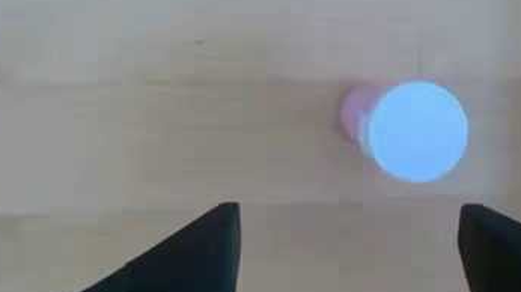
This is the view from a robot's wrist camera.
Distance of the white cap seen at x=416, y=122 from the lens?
0.129 metres
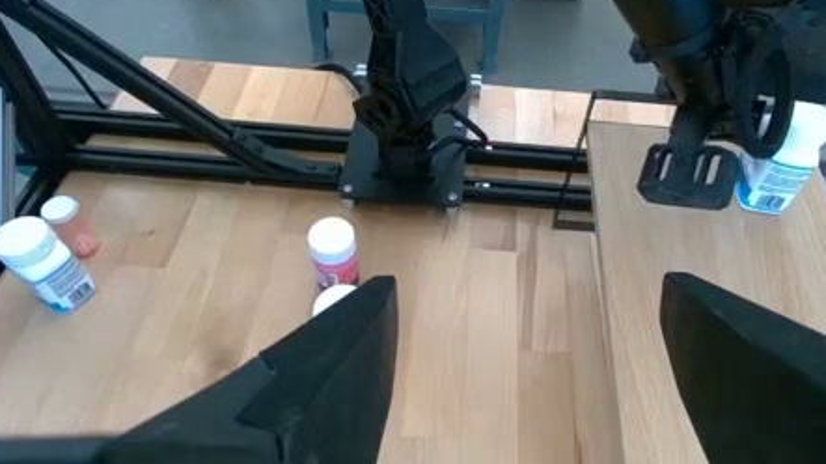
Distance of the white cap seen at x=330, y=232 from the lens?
0.505 metres
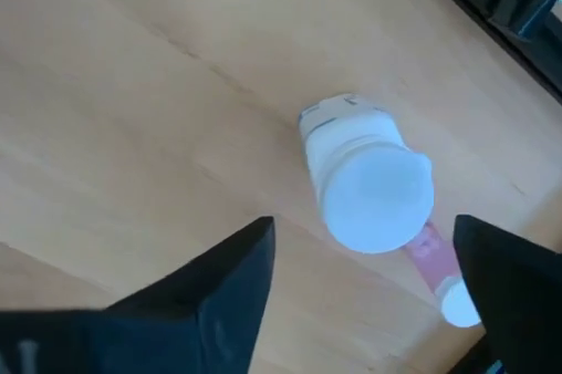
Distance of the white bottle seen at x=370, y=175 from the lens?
0.118 metres
